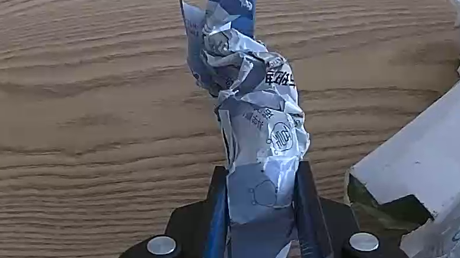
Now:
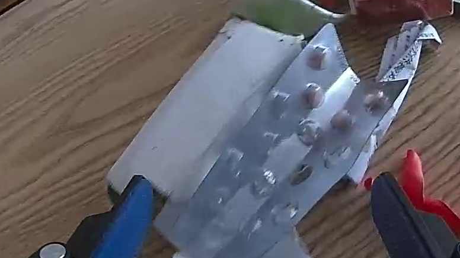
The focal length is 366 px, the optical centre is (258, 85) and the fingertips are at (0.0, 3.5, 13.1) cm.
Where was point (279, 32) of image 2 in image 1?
out of view
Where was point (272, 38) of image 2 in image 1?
out of view
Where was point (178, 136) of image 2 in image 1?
[441, 159]
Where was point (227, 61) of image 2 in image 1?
out of view
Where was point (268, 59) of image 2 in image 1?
out of view
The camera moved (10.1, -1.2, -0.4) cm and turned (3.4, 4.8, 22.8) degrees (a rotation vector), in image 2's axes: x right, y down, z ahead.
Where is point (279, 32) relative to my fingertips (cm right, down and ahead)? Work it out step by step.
Same point in image 1: out of view, so can't triangulate
Depth: about 17.6 cm
Right of the camera = (x - centre x) * depth / focal length = (279 - 258) * 17.6 / 366 = 1.0 cm
Down from the camera = (y - centre y) * depth / focal length = (32 - 85) * 17.6 / 366 = -2.5 cm
Offset = (right, down, depth) - fingertips = (1.0, -2.5, 17.6) - (0.0, 3.5, 13.1) = (1.0, -6.0, 4.5) cm
Between the fingers? no
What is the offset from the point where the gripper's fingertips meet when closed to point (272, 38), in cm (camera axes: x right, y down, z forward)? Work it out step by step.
Same point in image 1: out of view, so can't triangulate
Depth: about 15.7 cm
Right of the camera = (x - centre x) * depth / focal length = (272 - 258) * 15.7 / 366 = 0.6 cm
Down from the camera = (y - centre y) * depth / focal length = (38 - 85) * 15.7 / 366 = -2.0 cm
Offset = (right, down, depth) - fingertips = (0.6, -2.0, 15.7) - (0.0, 3.5, 13.1) = (0.6, -5.5, 2.6) cm
Between the fingers? no
